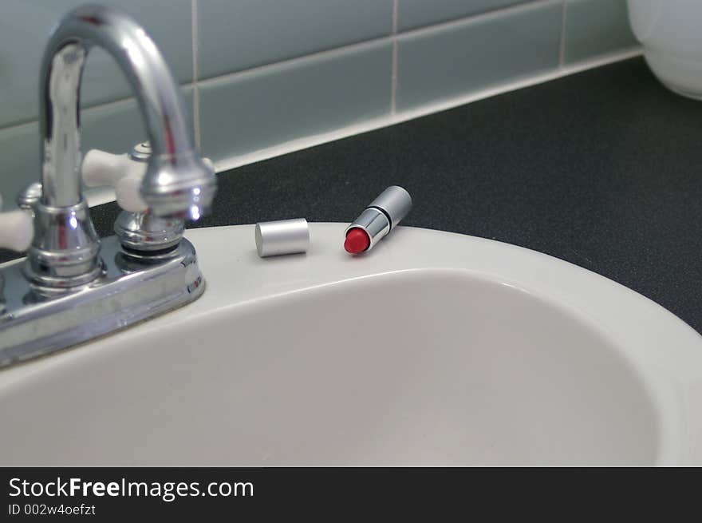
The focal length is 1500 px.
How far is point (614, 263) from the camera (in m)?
0.918
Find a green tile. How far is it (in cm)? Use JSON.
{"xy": [295, 99], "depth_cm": 106.6}
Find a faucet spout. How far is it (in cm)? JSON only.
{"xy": [63, 146], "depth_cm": 71.8}
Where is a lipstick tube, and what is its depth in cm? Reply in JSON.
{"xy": [377, 219], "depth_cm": 86.5}
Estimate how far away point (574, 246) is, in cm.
94.0
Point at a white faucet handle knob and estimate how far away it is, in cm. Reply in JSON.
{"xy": [120, 174], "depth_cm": 76.7}
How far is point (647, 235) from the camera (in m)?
0.962
